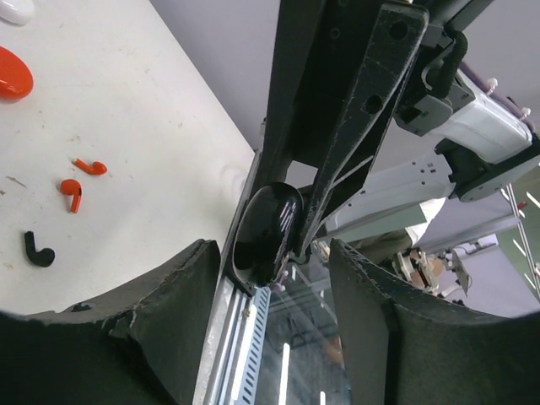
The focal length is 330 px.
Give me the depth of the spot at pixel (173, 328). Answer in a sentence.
The spot at pixel (173, 328) appears at a camera distance of 91 millimetres.
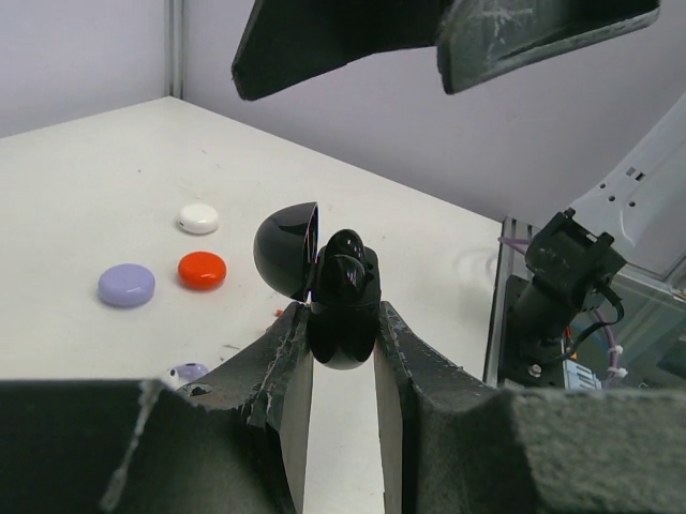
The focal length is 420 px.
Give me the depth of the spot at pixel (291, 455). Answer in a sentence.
The spot at pixel (291, 455) appears at a camera distance of 90 millimetres.
